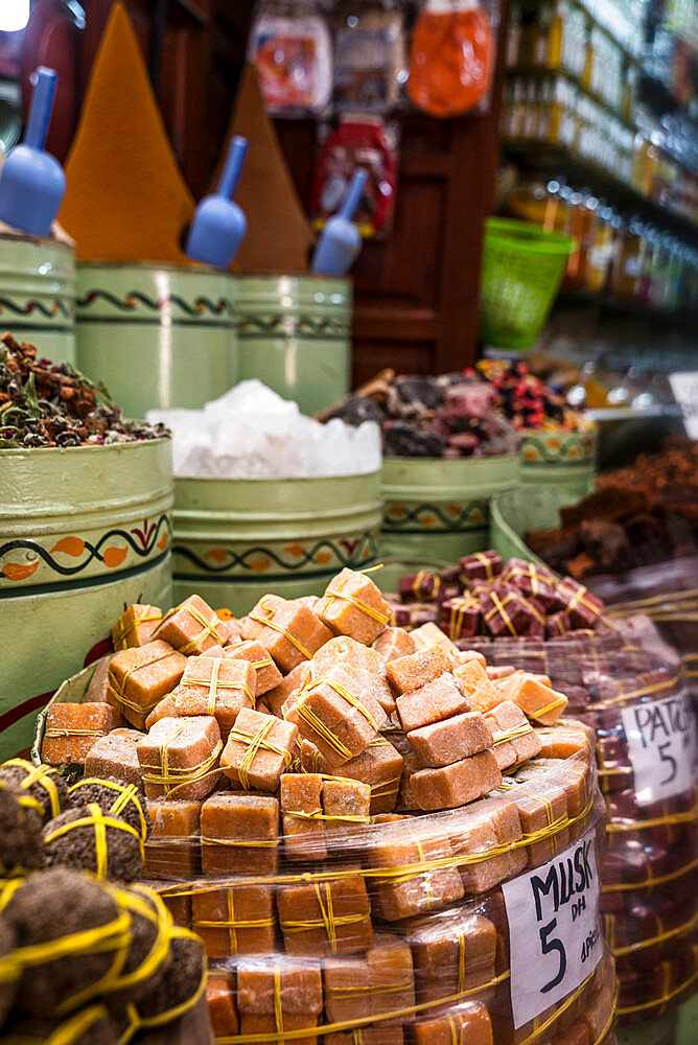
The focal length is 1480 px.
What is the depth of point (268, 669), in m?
1.520
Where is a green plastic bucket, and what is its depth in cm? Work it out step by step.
Location: (271, 535)
Endpoints: (172, 552), (379, 516)
Apparent size = √((379 - 172)² + (552 - 516)²) = 210 px
Physical size ≈ 27.3 cm
Distance = focal length × physical size / apparent size = 1480 × 27.3 / 210 = 192.4 cm
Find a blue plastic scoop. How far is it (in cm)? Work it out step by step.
Location: (219, 215)
Endpoints: (208, 263), (239, 137)
Apparent size = √((239 - 208)² + (263 - 137)²) = 130 px
Physical size ≈ 20.9 cm
Distance = focal length × physical size / apparent size = 1480 × 20.9 / 130 = 237.9 cm
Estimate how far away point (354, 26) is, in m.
3.296
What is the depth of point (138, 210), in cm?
237.5
